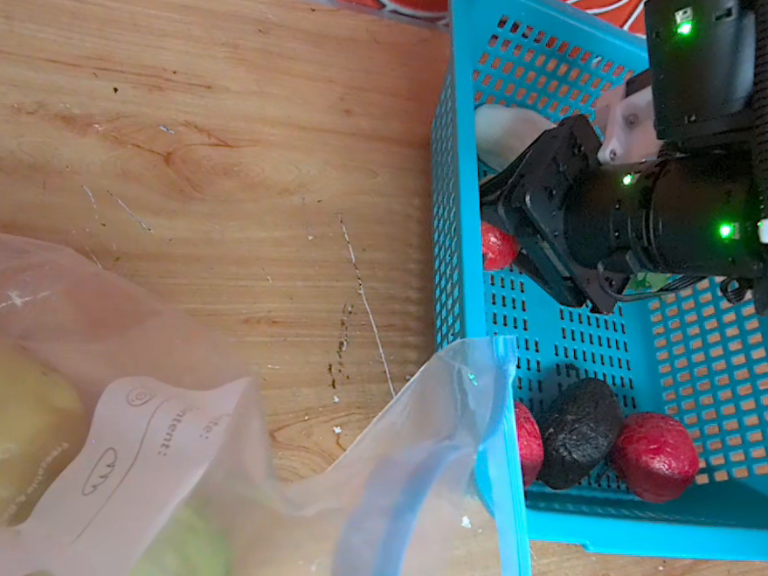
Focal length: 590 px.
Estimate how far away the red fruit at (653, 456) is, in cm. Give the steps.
Physical size ≈ 5.4 cm
Endpoints: (627, 484), (684, 426)
Size in pixels = √((684 − 627)² + (484 − 426)²) = 81 px
Distance = focal length × physical size ÷ size in pixels = 590 × 5.4 ÷ 81 = 39.3 cm
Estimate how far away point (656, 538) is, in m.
0.305
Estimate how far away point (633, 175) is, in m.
0.315
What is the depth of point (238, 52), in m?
0.433
